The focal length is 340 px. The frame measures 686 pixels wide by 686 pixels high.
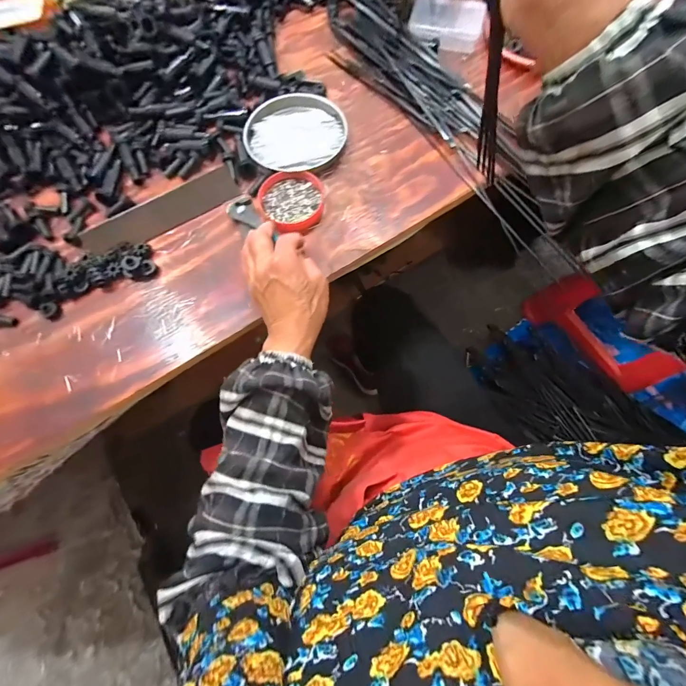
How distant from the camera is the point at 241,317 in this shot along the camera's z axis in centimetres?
40.4

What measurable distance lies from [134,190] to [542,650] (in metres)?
0.579

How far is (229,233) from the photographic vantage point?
1.401 ft

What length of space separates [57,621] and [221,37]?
3.648 ft

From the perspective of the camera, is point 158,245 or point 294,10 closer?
point 158,245

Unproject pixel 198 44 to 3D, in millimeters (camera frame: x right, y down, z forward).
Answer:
(-212, -438, 497)

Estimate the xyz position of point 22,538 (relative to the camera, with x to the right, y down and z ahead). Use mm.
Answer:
(-679, 413, 718)

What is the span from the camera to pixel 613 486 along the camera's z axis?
0.206 m

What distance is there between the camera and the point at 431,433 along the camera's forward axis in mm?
444

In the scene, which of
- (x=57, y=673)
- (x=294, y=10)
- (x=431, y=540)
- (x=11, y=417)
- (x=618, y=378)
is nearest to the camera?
(x=431, y=540)

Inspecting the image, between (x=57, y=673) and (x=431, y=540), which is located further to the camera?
(x=57, y=673)

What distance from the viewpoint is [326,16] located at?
54.3 cm

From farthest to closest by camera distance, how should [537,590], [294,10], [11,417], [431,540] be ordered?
[294,10]
[11,417]
[431,540]
[537,590]

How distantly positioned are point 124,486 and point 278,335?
43.97 inches

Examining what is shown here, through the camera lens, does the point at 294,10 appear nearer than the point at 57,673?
Yes

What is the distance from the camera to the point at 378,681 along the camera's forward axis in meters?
0.155

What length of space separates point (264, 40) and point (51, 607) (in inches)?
44.10

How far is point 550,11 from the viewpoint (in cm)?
19.7

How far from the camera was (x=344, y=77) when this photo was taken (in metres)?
0.507

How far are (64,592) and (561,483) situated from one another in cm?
101.9

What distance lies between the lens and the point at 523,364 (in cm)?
102.9

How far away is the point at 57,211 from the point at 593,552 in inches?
24.71

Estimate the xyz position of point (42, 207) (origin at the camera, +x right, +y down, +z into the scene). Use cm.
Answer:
(-38.9, -17.5, 43.8)
